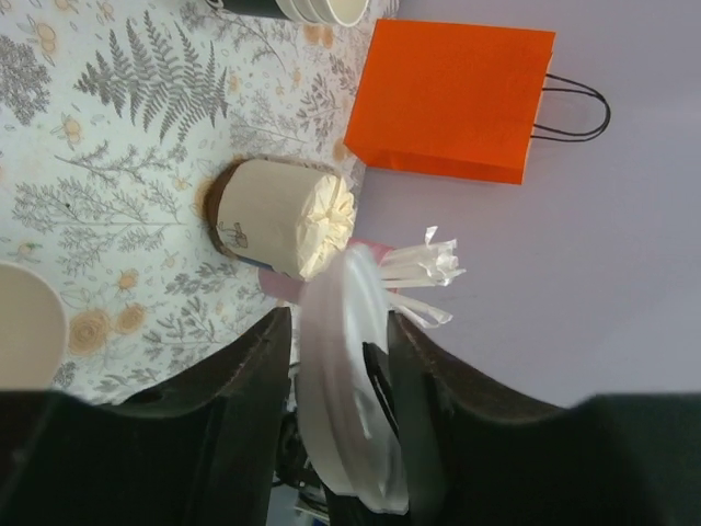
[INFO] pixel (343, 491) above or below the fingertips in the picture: below
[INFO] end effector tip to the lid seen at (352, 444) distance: 4.1 centimeters
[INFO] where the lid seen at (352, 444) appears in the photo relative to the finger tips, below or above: below
